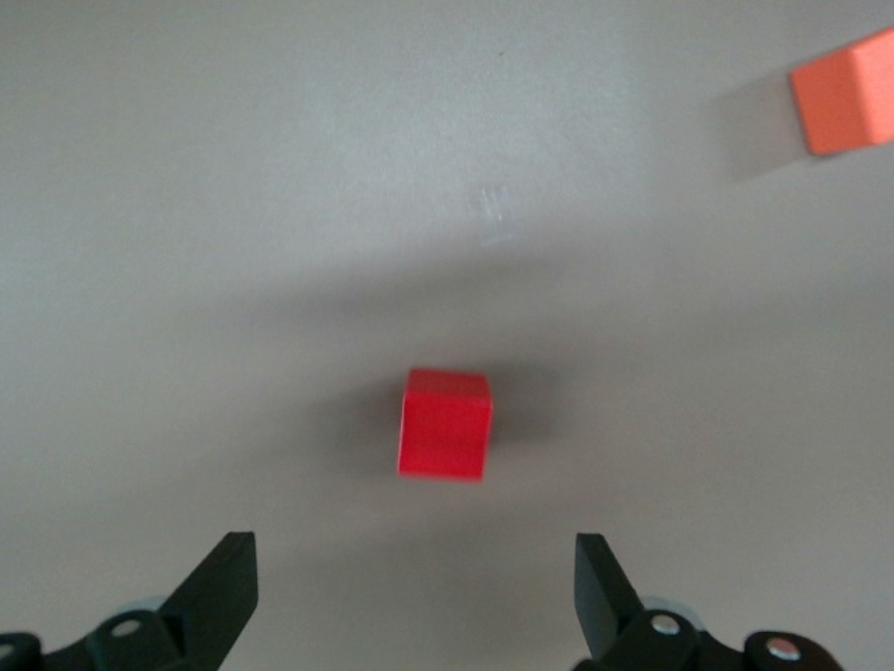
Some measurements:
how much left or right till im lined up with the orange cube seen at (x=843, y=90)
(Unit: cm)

21.0 cm to the right, approximately.

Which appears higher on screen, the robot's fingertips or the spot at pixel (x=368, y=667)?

The robot's fingertips are higher in the photo.

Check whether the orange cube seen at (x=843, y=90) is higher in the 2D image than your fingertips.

Yes.

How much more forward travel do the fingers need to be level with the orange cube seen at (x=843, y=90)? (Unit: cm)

Close to 12.6 cm.

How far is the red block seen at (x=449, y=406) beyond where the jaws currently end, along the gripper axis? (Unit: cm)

About 13.4 cm along the axis.

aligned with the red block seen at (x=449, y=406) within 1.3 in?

Yes

